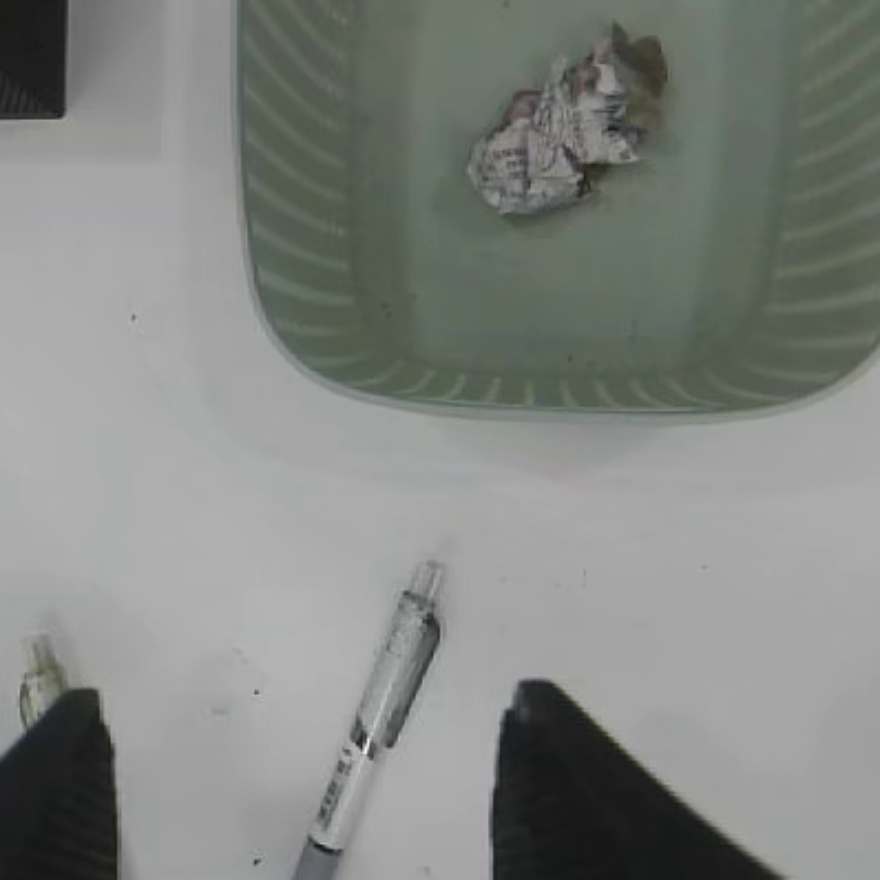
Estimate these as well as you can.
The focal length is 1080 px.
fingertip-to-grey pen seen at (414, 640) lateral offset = right: 39mm
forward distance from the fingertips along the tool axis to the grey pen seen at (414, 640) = 184mm
